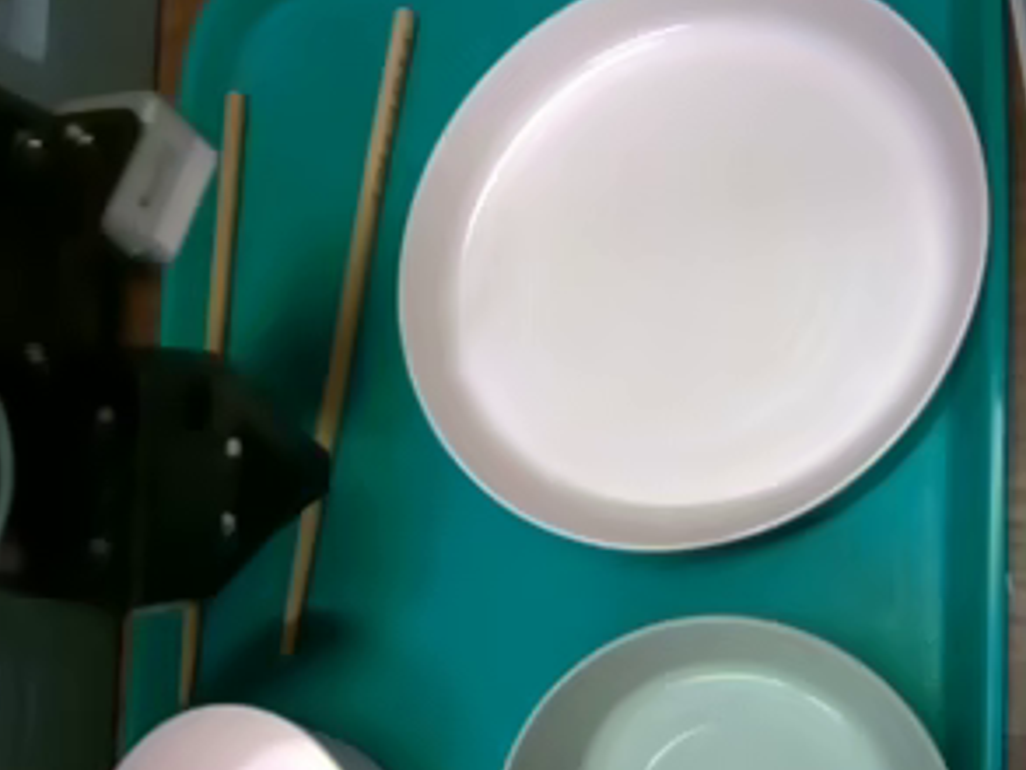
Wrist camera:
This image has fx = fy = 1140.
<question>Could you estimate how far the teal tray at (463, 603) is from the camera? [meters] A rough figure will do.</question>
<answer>About 0.39 meters.</answer>
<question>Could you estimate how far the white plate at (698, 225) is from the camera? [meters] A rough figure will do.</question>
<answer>About 0.36 meters.</answer>
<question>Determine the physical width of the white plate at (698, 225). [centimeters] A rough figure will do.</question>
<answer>About 19 centimeters.</answer>
